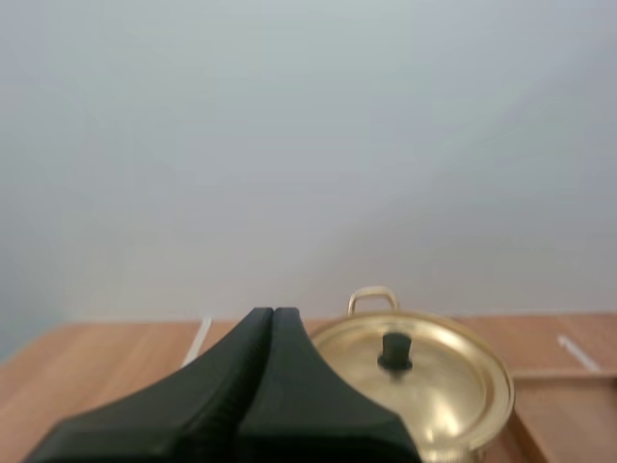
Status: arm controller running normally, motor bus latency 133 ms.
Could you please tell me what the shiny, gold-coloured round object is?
It is a metal pot with a lid.
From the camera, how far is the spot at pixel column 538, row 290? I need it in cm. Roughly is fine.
50 cm
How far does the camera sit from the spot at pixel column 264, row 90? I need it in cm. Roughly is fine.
42 cm
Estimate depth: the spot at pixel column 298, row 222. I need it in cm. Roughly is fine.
48 cm
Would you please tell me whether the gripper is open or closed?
It looks closed.
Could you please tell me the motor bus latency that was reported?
133 ms.
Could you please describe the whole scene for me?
A shiny gold-coloured pot with a lid sits on a brown wooden surface, in front of a plain pale wall. The dark gripper is in the foreground at the bottom, partly in front of the pot. There are also a few whitish strips on the wooden surface.
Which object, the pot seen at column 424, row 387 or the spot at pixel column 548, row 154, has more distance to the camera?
the spot at pixel column 548, row 154
